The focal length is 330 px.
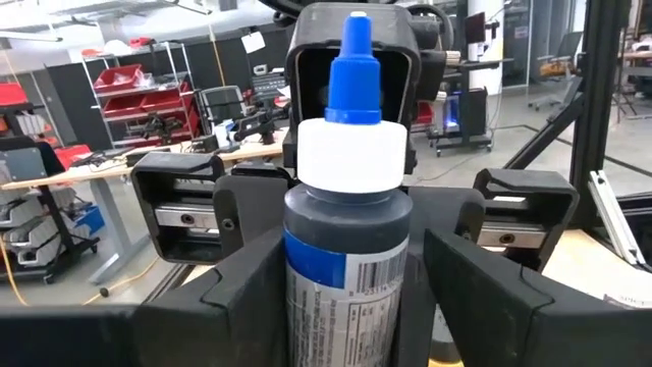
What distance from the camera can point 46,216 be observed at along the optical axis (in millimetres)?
2367

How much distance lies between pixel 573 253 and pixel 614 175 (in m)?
2.955

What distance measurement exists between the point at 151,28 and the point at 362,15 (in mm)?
5357

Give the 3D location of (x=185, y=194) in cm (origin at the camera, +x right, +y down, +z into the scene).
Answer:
(-6.6, 0.4, 15.1)

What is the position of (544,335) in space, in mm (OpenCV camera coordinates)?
(37, 26, 56)

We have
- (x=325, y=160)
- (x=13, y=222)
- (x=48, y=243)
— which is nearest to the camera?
(x=325, y=160)

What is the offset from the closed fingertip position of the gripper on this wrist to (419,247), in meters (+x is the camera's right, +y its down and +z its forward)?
(0.020, 0.001, 0.001)

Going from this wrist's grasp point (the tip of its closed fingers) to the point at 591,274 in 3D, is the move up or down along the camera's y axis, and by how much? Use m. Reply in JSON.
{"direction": "down", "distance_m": 0.108}

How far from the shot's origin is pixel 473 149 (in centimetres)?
391.4

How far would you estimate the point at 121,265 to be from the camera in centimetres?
243.9

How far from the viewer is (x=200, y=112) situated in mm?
4219

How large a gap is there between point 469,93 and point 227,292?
4000 millimetres

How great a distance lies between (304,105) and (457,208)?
68 mm

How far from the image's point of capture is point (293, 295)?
0.090 metres

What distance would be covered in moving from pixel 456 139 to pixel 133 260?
3547 mm

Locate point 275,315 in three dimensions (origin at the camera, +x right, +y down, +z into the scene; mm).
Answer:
(-14, 35, 89)

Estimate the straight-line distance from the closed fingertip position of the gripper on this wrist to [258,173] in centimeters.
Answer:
4.7

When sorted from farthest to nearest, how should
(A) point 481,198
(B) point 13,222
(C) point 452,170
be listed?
(C) point 452,170 > (B) point 13,222 > (A) point 481,198

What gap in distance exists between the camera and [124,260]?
8.142 feet

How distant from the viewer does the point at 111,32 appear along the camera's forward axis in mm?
4400

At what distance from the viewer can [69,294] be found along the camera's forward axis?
216.1 cm

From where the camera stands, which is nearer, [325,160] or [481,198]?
[325,160]

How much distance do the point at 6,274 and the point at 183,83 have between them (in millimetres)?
2841

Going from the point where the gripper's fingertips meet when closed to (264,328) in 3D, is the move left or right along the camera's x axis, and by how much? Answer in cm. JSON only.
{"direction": "left", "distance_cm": 2.6}

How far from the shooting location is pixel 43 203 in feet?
7.729

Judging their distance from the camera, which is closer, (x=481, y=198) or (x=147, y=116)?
(x=481, y=198)

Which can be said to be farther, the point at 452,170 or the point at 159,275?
the point at 452,170
